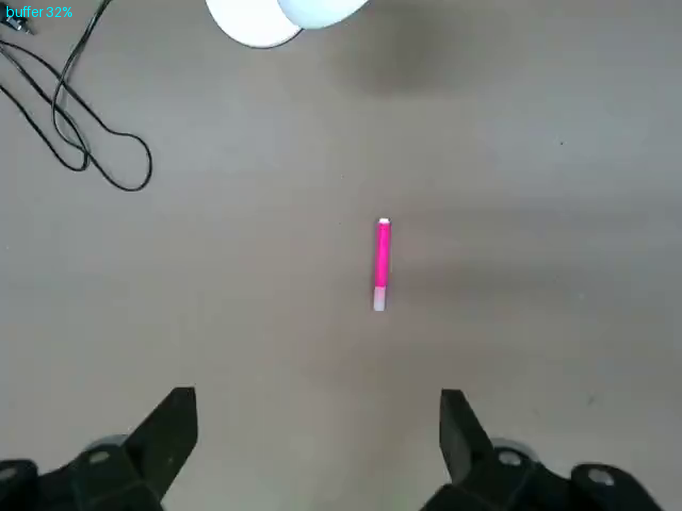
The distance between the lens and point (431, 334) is 61.4 cm.
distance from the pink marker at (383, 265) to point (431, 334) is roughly 13.1 cm
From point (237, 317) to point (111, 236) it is 21.1 cm.
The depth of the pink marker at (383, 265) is 58.3 cm.
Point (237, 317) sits 60.9 cm from the camera.
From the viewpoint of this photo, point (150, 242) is 58.6 cm away.
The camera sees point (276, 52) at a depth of 53.4 cm.
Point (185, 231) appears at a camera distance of 58.3 cm.
